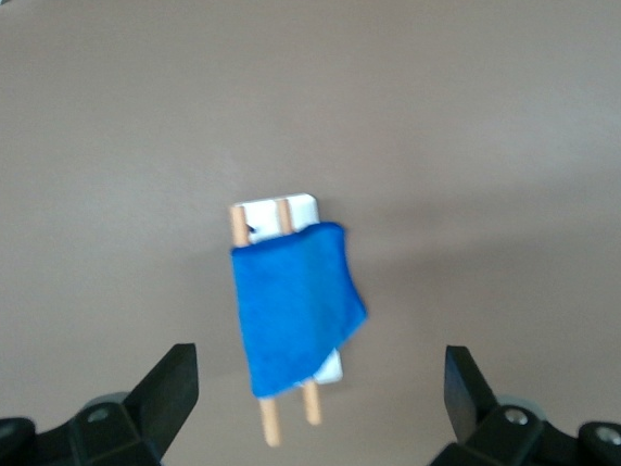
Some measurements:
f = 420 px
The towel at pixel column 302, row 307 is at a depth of 435 millimetres.
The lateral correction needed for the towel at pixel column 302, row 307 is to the left.
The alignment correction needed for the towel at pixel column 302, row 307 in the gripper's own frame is 37 millimetres left and 60 millimetres down.
